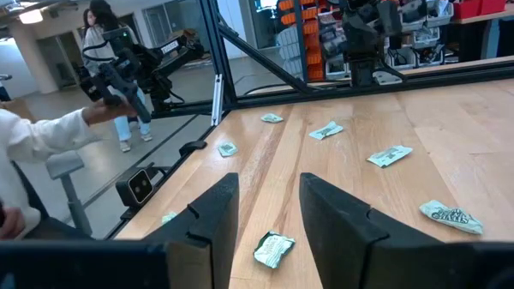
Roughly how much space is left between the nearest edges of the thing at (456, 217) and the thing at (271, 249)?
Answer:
about 142 millimetres
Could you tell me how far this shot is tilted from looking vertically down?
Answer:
about 64°
